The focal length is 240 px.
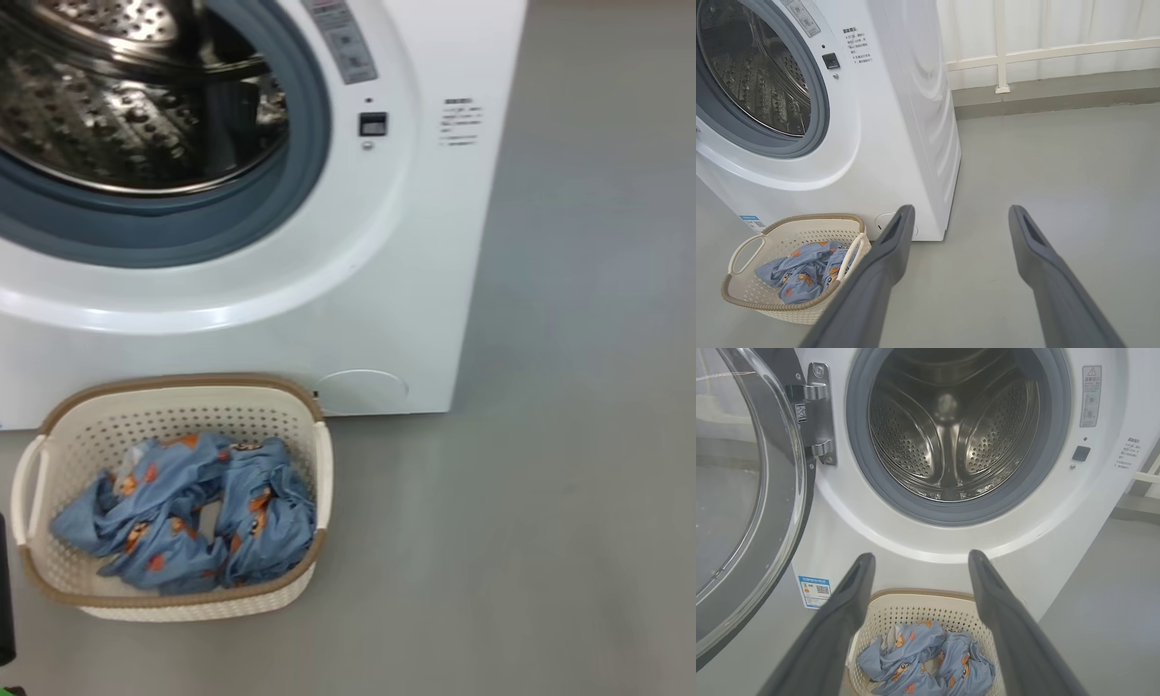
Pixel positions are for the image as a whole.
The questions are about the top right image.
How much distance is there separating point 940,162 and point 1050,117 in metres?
0.698

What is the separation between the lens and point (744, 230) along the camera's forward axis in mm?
878

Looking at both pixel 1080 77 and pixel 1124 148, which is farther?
pixel 1080 77

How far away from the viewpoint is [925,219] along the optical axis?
0.556 metres

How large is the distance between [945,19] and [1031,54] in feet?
1.414

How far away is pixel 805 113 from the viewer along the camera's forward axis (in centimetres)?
58.6

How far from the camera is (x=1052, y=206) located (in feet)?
2.041

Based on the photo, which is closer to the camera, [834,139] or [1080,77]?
[834,139]

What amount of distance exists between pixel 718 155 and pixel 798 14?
0.411 meters

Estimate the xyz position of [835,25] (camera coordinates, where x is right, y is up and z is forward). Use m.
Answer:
(-0.127, 0.205, 0.340)

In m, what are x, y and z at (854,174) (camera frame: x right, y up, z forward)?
(-0.147, -0.001, 0.509)

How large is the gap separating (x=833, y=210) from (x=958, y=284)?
0.340 m

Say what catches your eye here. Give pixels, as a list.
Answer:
- basket (790, 304)

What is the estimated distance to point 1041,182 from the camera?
70.5cm

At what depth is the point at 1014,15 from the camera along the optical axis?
1023 mm

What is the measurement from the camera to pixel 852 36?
34.1cm

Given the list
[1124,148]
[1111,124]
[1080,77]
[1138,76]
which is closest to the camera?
[1124,148]

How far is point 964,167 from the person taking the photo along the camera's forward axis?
87.0 cm
